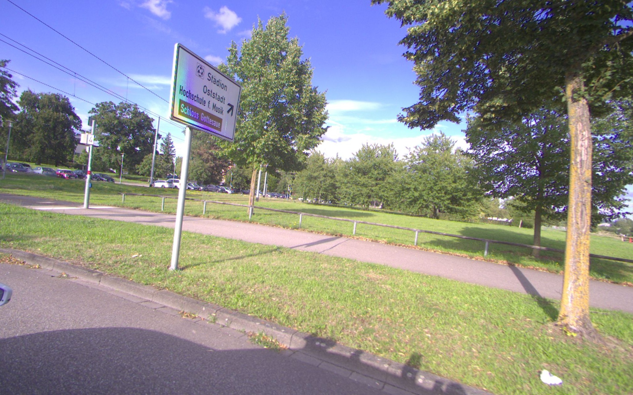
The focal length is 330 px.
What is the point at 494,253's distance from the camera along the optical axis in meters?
11.7

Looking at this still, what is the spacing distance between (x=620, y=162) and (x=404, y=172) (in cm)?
2904

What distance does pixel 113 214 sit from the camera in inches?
476

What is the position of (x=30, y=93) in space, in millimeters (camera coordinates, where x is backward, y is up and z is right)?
(-71972, 24110, -63515)

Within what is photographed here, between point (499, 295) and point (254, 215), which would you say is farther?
point (254, 215)

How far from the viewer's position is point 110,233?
24.8ft

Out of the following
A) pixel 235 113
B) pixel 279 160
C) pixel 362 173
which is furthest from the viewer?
pixel 362 173

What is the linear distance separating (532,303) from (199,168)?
260 ft

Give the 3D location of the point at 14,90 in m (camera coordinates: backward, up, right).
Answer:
(-30.03, 10.34, -28.02)

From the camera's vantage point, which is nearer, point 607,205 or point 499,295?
point 499,295

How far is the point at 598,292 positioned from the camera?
7555 millimetres

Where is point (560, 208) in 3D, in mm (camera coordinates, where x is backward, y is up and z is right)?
(-10087, -63, 7519)

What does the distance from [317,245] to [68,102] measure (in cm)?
9081

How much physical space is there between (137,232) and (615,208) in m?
14.3

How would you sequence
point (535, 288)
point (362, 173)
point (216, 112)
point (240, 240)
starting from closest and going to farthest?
point (216, 112)
point (535, 288)
point (240, 240)
point (362, 173)

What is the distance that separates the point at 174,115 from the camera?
4.91m

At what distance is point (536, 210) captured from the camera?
37.4 feet

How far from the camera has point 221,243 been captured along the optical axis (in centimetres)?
843

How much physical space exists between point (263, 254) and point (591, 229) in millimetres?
6041

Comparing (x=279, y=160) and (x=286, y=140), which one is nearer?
(x=279, y=160)

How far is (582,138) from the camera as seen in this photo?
14.8ft

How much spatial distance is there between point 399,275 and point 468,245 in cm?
754

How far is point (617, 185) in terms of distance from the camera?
9241mm
